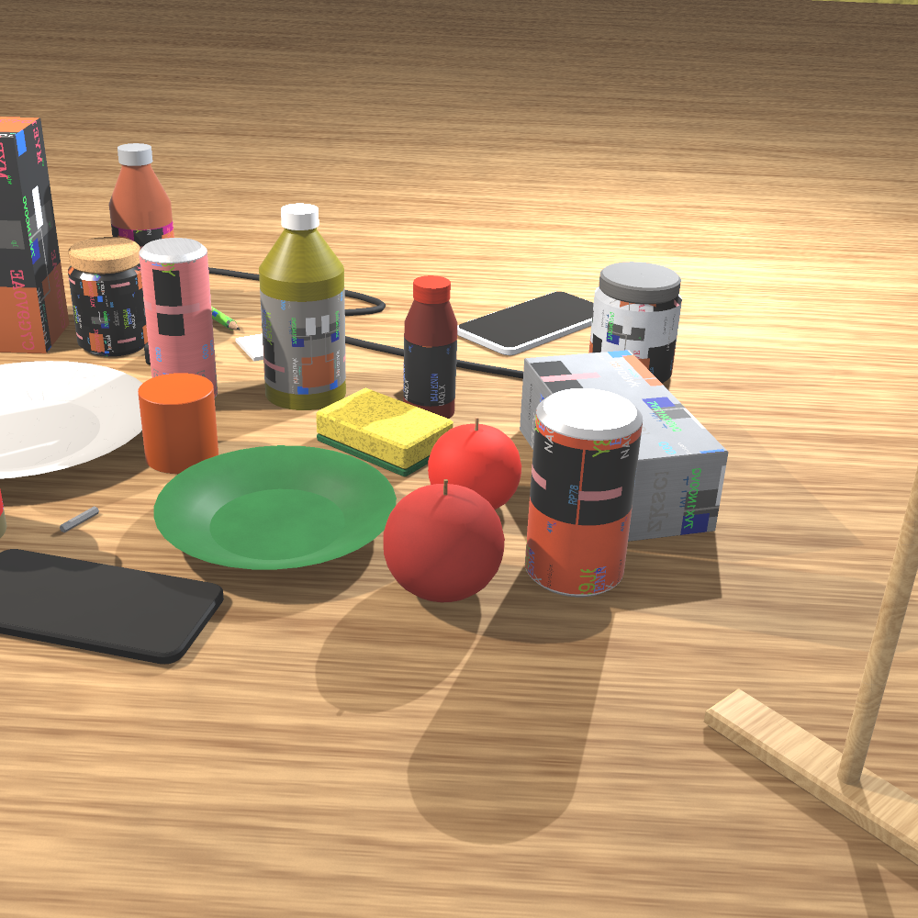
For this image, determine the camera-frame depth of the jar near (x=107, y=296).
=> Roughly 101 centimetres
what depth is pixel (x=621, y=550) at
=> Roughly 73 centimetres
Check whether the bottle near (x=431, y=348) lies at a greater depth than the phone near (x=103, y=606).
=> Yes
